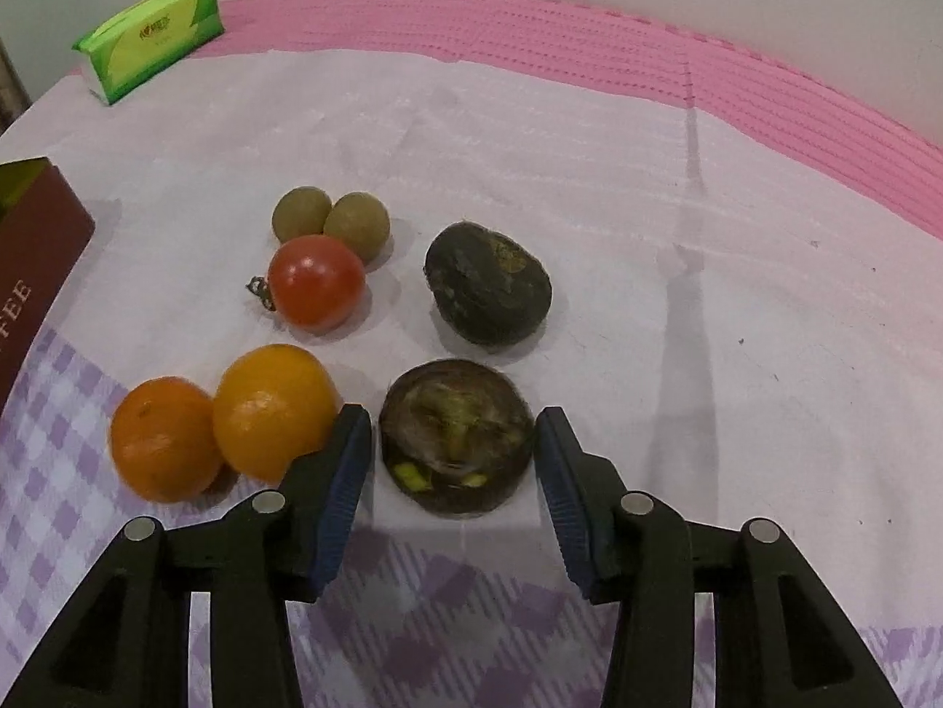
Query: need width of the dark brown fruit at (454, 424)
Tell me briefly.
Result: The dark brown fruit at (454, 424): about 3.7 centimetres.
